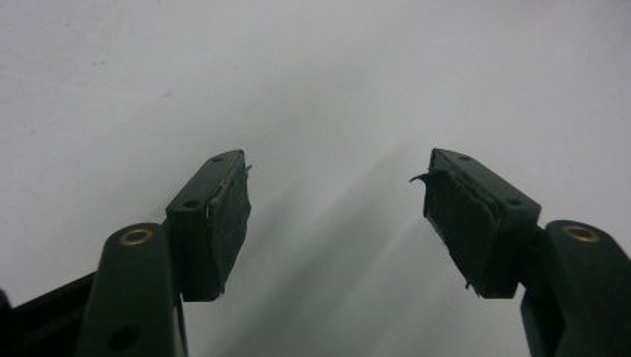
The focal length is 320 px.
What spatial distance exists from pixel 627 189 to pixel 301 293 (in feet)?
0.482

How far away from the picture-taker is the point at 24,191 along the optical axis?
118mm

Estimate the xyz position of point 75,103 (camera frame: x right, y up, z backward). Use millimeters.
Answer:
(-98, 31, -131)

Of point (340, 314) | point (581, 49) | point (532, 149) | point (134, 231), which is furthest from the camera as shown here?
point (581, 49)

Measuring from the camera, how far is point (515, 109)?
0.486 feet

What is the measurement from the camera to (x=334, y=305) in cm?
11.4

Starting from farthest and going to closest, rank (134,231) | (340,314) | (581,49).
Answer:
(581,49)
(340,314)
(134,231)

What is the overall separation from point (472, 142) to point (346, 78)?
62mm

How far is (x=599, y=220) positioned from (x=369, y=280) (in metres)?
0.102

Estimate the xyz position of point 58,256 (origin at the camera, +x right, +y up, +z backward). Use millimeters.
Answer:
(-90, -27, -112)

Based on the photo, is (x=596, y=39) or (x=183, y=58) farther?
(x=596, y=39)

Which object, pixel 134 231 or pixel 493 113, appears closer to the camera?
pixel 134 231

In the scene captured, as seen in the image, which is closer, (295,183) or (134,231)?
(134,231)

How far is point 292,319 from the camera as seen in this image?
0.112 meters

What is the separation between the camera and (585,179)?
0.139m

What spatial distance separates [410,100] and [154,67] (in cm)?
11.4

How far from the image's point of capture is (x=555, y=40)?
16.3 cm

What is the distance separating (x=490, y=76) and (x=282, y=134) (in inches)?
4.07

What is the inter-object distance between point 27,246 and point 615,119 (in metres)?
0.250

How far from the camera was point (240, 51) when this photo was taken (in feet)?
0.479

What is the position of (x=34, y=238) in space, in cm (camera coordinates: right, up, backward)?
(-9.9, -2.1, -11.3)

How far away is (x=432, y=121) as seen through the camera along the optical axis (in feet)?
0.467

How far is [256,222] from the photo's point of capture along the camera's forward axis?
0.401 feet
